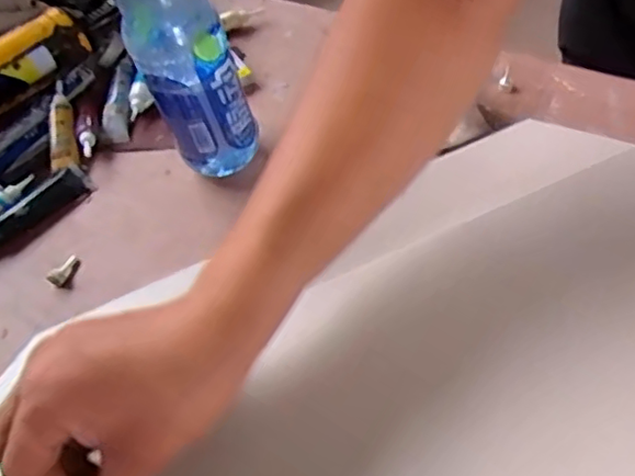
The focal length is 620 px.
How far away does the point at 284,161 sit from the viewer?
352mm

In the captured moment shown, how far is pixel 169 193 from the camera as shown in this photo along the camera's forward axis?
52.7 cm

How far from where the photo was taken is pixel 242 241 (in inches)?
13.37

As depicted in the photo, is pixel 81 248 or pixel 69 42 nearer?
pixel 81 248

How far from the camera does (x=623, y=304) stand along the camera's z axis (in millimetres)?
416

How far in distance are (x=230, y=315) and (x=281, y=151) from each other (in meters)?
0.097

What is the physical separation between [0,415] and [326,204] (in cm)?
18.5

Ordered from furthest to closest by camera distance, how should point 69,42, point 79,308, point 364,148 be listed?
point 69,42 → point 79,308 → point 364,148

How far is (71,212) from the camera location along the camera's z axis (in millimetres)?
527

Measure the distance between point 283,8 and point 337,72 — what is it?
0.339 meters

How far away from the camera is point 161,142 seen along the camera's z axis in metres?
0.561

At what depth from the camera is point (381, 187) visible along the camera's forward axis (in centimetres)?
34.5

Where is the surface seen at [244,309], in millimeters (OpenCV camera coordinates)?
(-35, 35, 324)

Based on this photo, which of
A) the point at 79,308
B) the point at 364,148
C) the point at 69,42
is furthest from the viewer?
the point at 69,42

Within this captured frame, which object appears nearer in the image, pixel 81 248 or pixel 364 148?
pixel 364 148

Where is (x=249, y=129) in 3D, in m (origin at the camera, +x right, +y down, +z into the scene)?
(-0.051, -0.088, 0.507)

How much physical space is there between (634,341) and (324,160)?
0.820ft

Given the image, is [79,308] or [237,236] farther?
[79,308]

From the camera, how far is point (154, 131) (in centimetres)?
56.5

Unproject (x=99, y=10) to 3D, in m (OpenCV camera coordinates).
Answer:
(-0.198, -0.213, 0.601)

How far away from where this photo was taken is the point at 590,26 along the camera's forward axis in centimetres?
56.7

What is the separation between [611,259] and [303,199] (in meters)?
0.238

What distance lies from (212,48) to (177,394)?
0.239m
